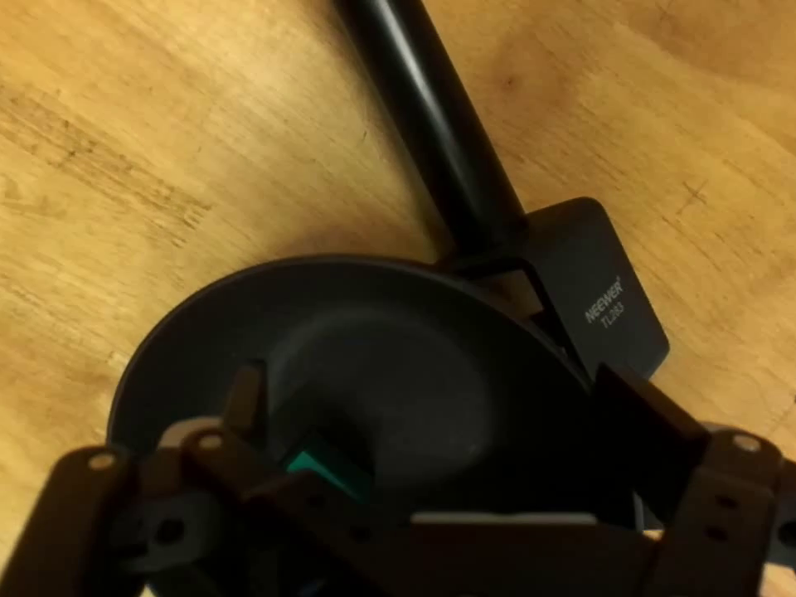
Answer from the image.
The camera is 0.255m above the table.
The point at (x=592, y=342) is 0.063m above the table.
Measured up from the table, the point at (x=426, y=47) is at 0.041m.
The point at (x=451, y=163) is 0.042m above the table.
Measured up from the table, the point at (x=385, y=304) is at 0.038m.
